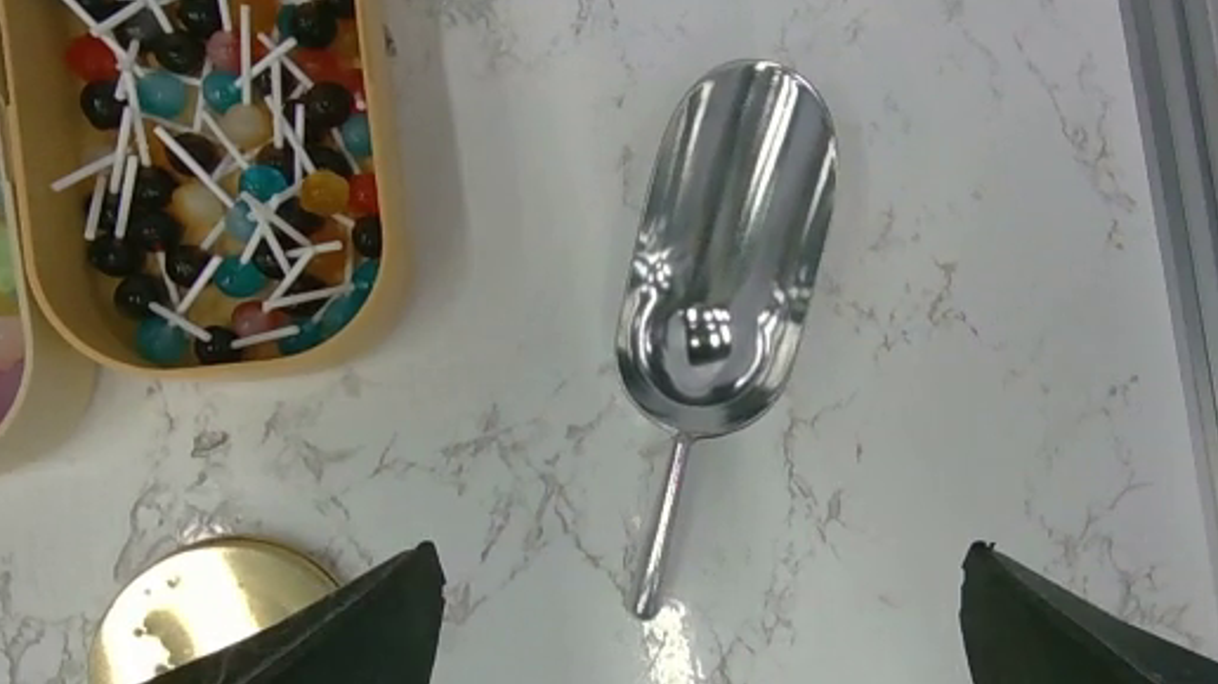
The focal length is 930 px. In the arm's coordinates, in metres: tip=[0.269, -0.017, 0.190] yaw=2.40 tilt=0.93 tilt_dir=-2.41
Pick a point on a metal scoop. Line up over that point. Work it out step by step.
Metal scoop: pixel (725, 307)
Where the gripper would land: (638, 527)
Gap right in the picture: about 0.030 m
Gap up in the picture: about 0.078 m
Picture right, in the arm's axes = (cos(yaw), sin(yaw)) = (cos(2.40), sin(2.40)) = (-0.737, 0.675)
Picture up, in the arm's axes = (-sin(yaw), cos(yaw)) = (-0.675, -0.737)
Move = gap right * picture right + gap up * picture up = 0.030 * (-0.737, 0.675) + 0.078 * (-0.675, -0.737) = (-0.075, -0.037) m
Target = tip + move = (0.269, -0.017) + (-0.075, -0.037) = (0.194, -0.054) m
Distance to move = sqrt((-0.075)^2 + (-0.037)^2) = 0.084 m
Lined up to begin with (within 0.02 m)? 0.084 >= 0.02, so no
